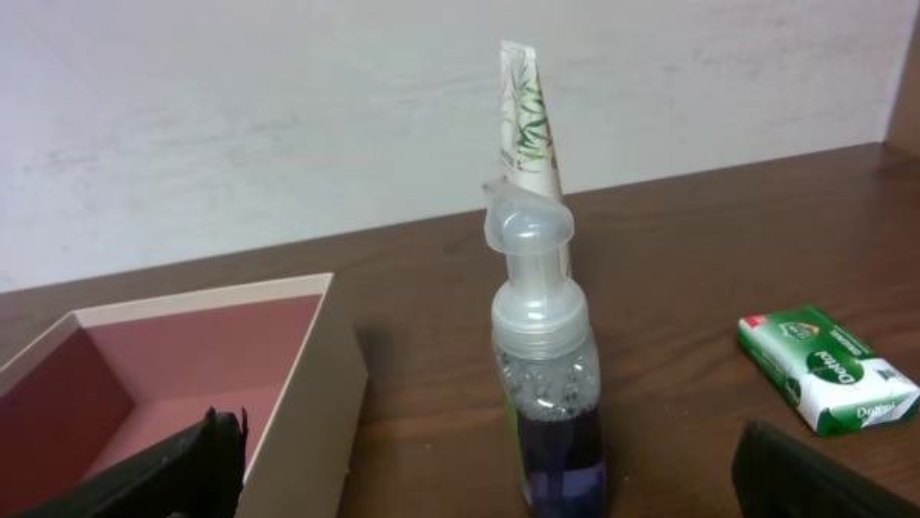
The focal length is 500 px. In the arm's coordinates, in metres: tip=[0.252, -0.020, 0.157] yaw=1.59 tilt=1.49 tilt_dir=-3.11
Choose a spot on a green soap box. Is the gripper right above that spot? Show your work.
Green soap box: at (848, 391)
Spot straight below the gripper: below the picture
Gap right in the picture ≈ 0.174 m
Gap up in the picture ≈ 0.141 m
Picture right, in the arm's axes = (cos(yaw), sin(yaw)) = (cos(1.59), sin(1.59)) = (-0.019, 1.000)
Picture up, in the arm's axes = (-sin(yaw), cos(yaw)) = (-1.000, -0.019)
Move = gap right × picture right + gap up × picture up = 0.174 × (-0.019, 1.000) + 0.141 × (-1.000, -0.019) = (-0.144, 0.171) m
Target = tip + move = (0.252, -0.020) + (-0.144, 0.171) = (0.108, 0.151) m
Distance to move = √((-0.144)² + 0.171²) = 0.224 m
Lined up (within 0.02 m)? 0.224 ≥ 0.02, so no
